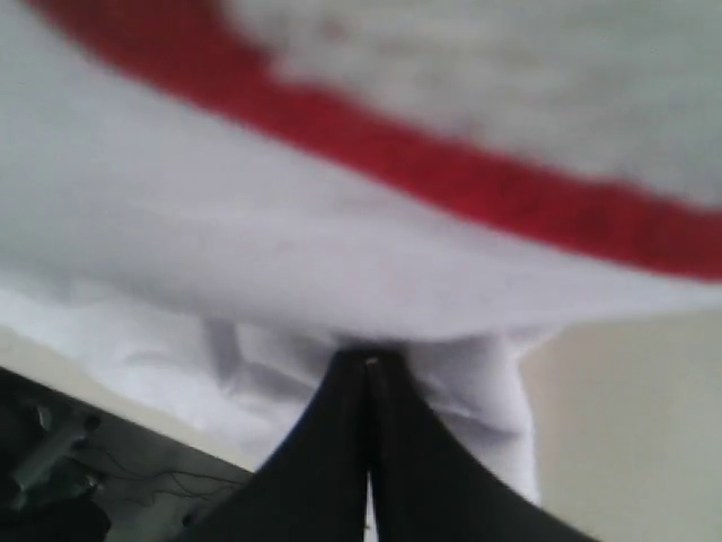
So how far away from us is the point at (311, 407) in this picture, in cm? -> approx. 9.2 centimetres
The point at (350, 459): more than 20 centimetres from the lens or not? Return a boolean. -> false
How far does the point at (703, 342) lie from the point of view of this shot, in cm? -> approx. 9.7 centimetres
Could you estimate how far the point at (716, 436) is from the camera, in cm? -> approx. 11.0 centimetres
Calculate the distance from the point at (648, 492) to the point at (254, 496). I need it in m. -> approx. 0.104 metres
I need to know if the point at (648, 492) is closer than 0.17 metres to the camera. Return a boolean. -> true
